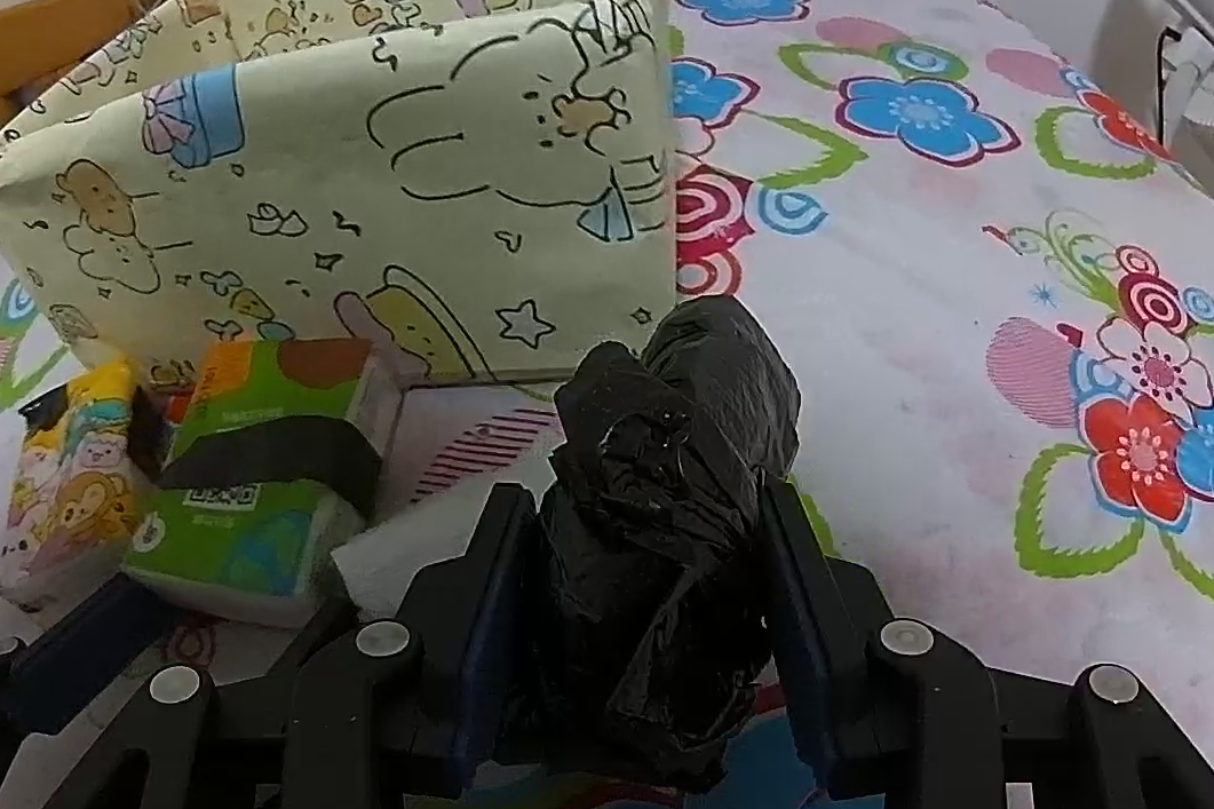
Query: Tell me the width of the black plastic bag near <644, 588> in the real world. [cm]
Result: About 3.2 centimetres.
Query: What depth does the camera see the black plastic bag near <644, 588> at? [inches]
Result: About 3.6 inches.
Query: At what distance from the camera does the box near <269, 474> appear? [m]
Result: About 0.138 metres.
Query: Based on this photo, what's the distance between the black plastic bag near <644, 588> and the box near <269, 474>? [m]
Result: About 0.094 metres.
